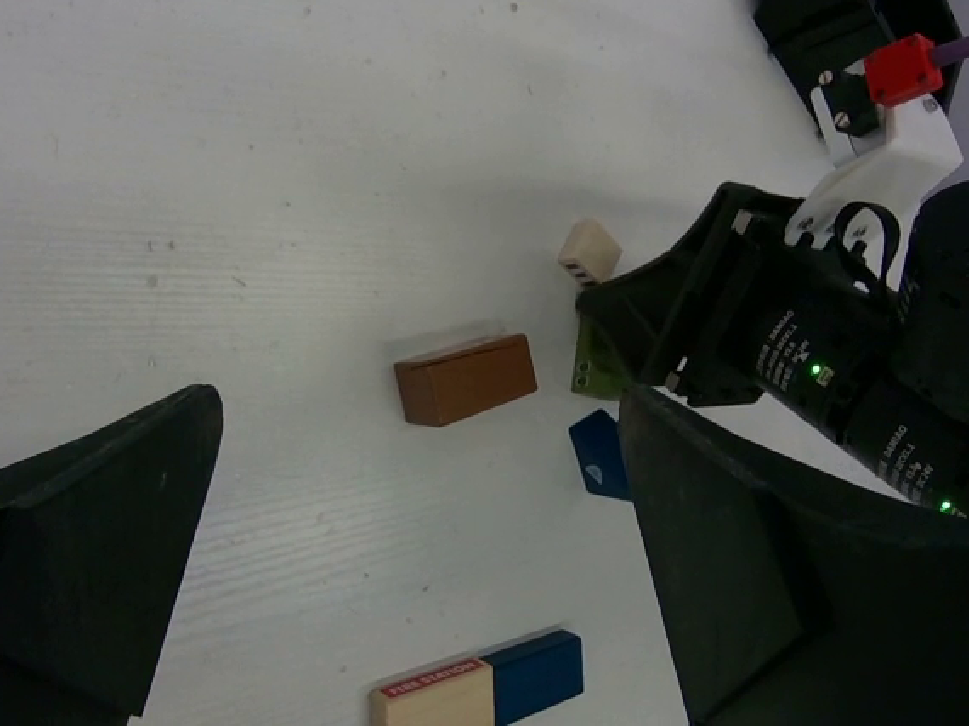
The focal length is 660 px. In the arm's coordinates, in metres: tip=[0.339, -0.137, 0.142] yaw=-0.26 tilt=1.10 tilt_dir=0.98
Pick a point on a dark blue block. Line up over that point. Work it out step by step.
Dark blue block: at (538, 674)
Spot straight below the gripper: (231, 432)
Error right in the picture ~ 0.157 m
Error up in the picture ~ -0.120 m
Picture right, in the arm's axes = (cos(yaw), sin(yaw)) = (cos(-0.26), sin(-0.26)) = (0.966, -0.257)
Picture up, in the arm's axes = (-sin(yaw), cos(yaw)) = (0.257, 0.966)
Move = error right * picture right + error up * picture up = 0.157 * (0.966, -0.257) + (-0.120) * (0.257, 0.966) = (0.121, -0.156) m
New position = tip + move = (0.339, -0.137) + (0.121, -0.156) = (0.460, -0.293) m
Length of the move = sqrt(0.121**2 + (-0.156)**2) = 0.197 m
Lined up before moving (within 0.02 m)? 0.197 >= 0.02, so no
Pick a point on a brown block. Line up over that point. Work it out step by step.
Brown block: at (451, 385)
Spot straight below the gripper: (231, 432)
Error right in the picture ~ 0.088 m
Error up in the picture ~ 0.021 m
Picture right, in the arm's axes = (cos(yaw), sin(yaw)) = (cos(-0.26), sin(-0.26)) = (0.966, -0.257)
Picture up, in the arm's axes = (-sin(yaw), cos(yaw)) = (0.257, 0.966)
Move = error right * picture right + error up * picture up = 0.088 * (0.966, -0.257) + 0.021 * (0.257, 0.966) = (0.090, -0.002) m
New position = tip + move = (0.339, -0.137) + (0.090, -0.002) = (0.429, -0.139) m
Length of the move = sqrt(0.090**2 + (-0.002)**2) = 0.090 m
Lined up before moving (within 0.02 m)? 0.090 >= 0.02, so no
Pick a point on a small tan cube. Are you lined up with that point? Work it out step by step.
Small tan cube: at (592, 250)
Spot straight below the gripper: (231, 432)
Error right in the picture ~ 0.194 m
Error up in the picture ~ 0.103 m
Picture right, in the arm's axes = (cos(yaw), sin(yaw)) = (cos(-0.26), sin(-0.26)) = (0.966, -0.257)
Picture up, in the arm's axes = (-sin(yaw), cos(yaw)) = (0.257, 0.966)
Move = error right * picture right + error up * picture up = 0.194 * (0.966, -0.257) + 0.103 * (0.257, 0.966) = (0.214, 0.050) m
New position = tip + move = (0.339, -0.137) + (0.214, 0.050) = (0.553, -0.087) m
Length of the move = sqrt(0.214**2 + 0.050**2) = 0.220 m
Lined up (within 0.02 m)? 0.220 >= 0.02, so no
